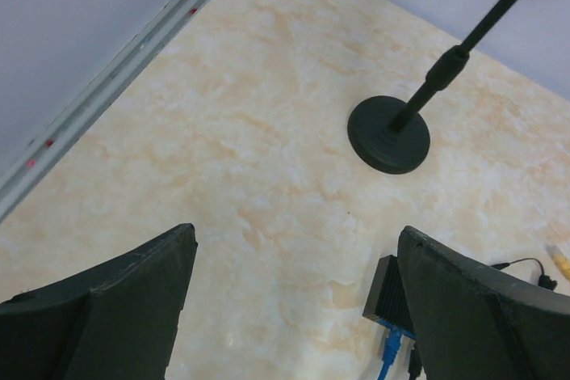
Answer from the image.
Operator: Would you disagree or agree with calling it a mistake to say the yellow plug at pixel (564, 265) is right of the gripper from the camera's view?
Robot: Disagree.
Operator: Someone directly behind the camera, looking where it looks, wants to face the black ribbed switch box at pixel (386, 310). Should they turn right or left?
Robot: Right.
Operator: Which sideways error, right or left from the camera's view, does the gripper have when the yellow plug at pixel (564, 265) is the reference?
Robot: Left.
